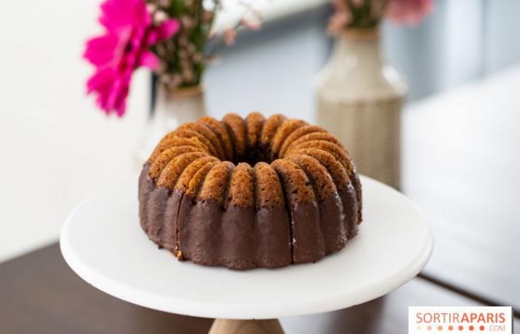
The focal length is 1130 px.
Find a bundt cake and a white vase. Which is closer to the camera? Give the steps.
Bundt cake: at (250, 192), depth ≈ 90.1 cm
White vase: at (364, 103), depth ≈ 133.3 cm
Compare the depths: 90.1 < 133.3
Closer: bundt cake
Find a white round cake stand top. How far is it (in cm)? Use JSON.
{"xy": [253, 290], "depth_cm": 85.8}
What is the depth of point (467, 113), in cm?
158.2
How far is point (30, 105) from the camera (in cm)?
157.7
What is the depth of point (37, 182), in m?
1.635
